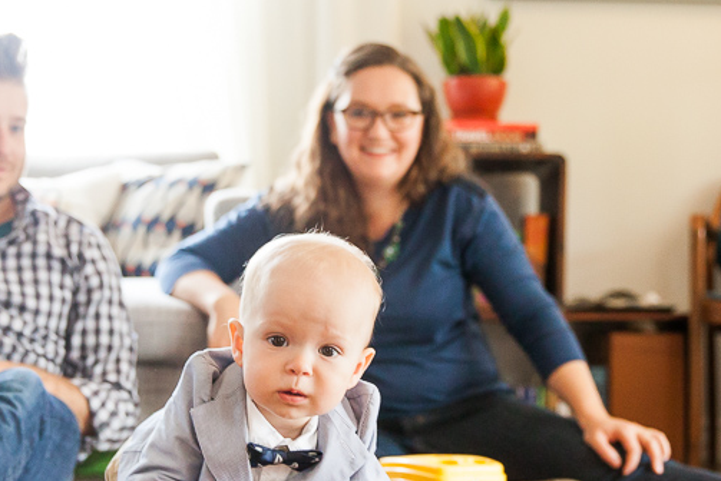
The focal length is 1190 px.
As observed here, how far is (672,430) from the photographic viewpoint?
10.1 ft

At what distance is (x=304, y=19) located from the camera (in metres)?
3.61

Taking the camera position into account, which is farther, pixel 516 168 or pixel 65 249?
pixel 516 168

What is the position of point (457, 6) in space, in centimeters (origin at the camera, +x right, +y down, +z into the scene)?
(30, -71, 366)

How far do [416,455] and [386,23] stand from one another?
79.1 inches

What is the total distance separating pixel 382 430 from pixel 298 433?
0.83 metres

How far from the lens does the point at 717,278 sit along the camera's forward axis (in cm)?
361

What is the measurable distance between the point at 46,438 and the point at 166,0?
7.49 feet

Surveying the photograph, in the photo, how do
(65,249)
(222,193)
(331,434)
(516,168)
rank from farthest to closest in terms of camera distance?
1. (516,168)
2. (222,193)
3. (65,249)
4. (331,434)

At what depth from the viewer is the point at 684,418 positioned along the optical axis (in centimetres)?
306

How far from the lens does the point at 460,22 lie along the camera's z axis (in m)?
3.37

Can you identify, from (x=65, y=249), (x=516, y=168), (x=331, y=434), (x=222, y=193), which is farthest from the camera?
(x=516, y=168)

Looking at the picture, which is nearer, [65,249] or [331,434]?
[331,434]

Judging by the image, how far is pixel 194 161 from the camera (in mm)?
3324

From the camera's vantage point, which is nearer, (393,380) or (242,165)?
(393,380)

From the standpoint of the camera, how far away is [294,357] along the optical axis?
1103 millimetres

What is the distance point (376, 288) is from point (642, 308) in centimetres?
210

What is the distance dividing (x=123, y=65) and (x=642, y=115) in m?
1.61

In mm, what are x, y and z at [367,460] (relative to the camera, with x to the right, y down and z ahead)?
(7, 223, 1191)

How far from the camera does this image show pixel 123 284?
2.42m

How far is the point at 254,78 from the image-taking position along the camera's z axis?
11.6 ft

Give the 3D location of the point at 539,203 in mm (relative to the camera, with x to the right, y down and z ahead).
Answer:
(498, -100, 3315)

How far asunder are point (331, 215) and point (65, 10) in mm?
2043
